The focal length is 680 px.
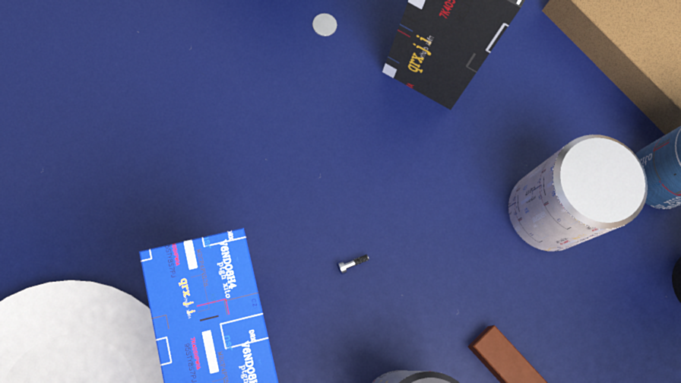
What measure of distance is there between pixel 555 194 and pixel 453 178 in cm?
12.3

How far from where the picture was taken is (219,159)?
601 mm

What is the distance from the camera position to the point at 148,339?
1.784 ft

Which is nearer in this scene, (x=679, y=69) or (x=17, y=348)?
(x=17, y=348)

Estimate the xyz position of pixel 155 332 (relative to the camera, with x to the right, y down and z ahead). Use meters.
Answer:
(-0.099, 0.076, 0.365)

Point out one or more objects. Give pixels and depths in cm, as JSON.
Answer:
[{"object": "coin", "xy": [324, 24], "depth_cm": 64.1}, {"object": "can", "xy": [578, 194], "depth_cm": 50.7}, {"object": "bolt", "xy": [351, 264], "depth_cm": 58.0}]

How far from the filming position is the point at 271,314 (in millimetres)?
572

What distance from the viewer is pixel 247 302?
0.374 m

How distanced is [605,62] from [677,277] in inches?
8.20

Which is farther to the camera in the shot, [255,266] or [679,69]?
[679,69]

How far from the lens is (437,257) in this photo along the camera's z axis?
1.961ft

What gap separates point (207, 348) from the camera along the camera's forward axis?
36.6 cm

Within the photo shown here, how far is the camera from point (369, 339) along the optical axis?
57.5 centimetres

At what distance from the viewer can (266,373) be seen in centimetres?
36.5

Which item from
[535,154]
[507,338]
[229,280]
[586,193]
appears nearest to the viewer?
[229,280]

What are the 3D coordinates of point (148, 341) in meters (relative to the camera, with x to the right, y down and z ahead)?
(-0.153, 0.120, 0.544)

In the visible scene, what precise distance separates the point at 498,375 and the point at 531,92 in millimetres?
265

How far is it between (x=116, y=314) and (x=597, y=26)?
489mm
